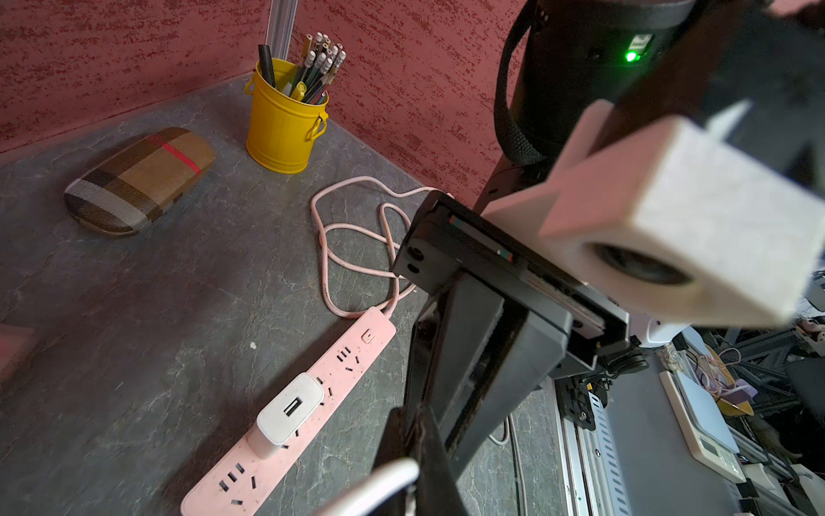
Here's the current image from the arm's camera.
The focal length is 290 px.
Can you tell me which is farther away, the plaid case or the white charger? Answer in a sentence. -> Between the plaid case and the white charger, the object deeper in the scene is the plaid case.
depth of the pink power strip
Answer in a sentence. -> In this image, the depth of the pink power strip is roughly 0.303 m.
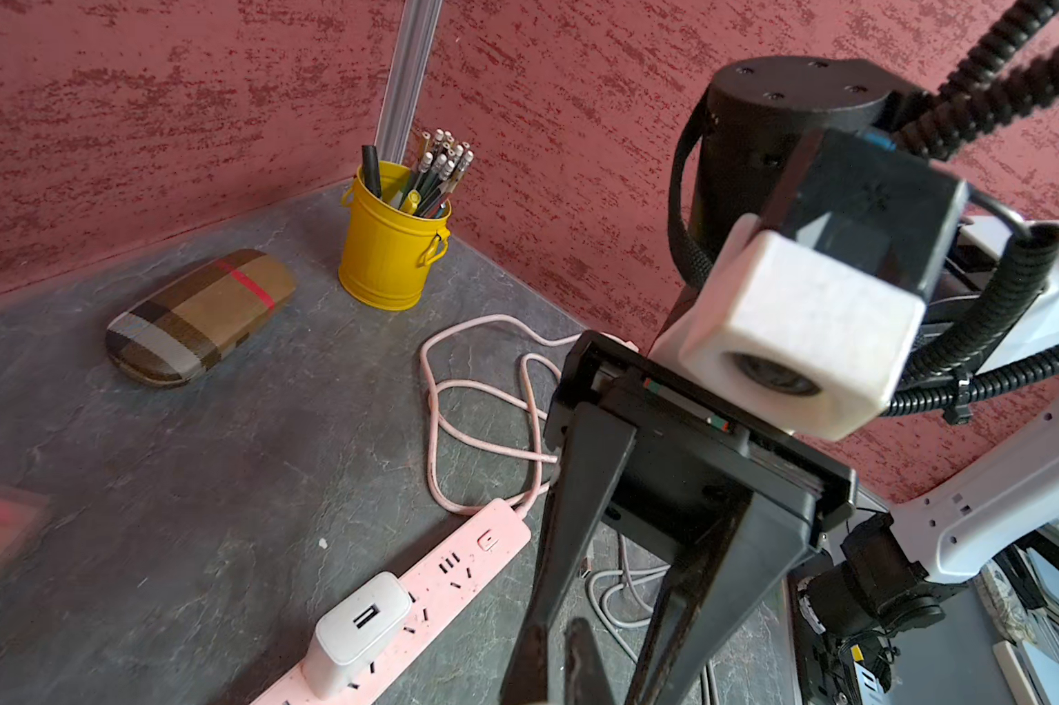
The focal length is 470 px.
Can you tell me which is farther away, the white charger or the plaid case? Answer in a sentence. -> Between the white charger and the plaid case, the object deeper in the scene is the plaid case.
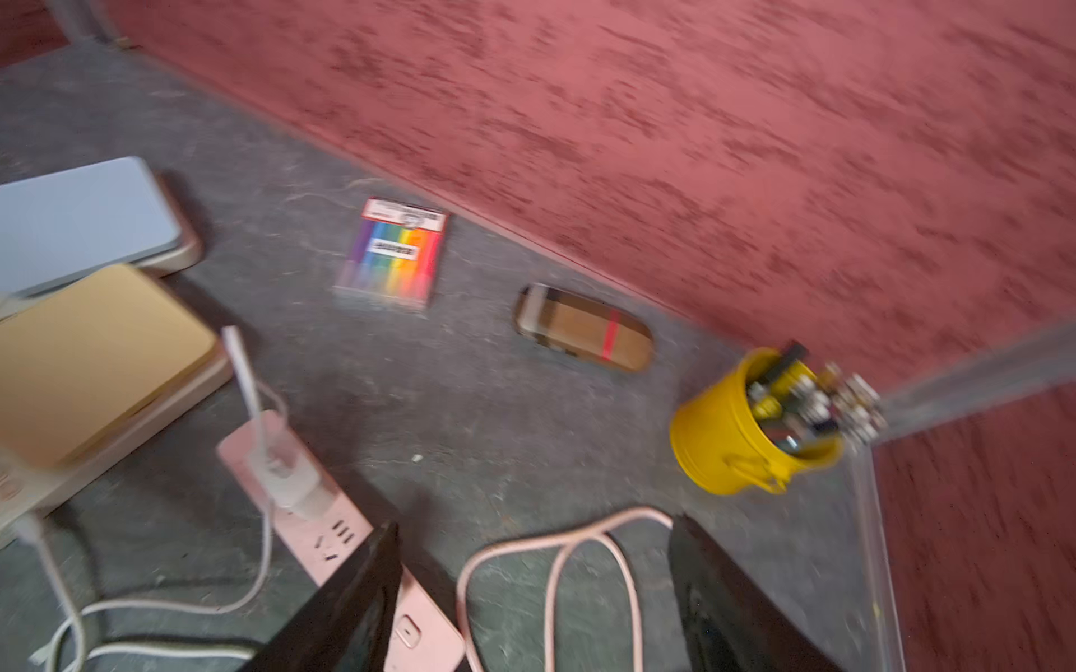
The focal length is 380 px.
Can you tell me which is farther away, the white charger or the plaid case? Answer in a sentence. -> Between the white charger and the plaid case, the object deeper in the scene is the plaid case.
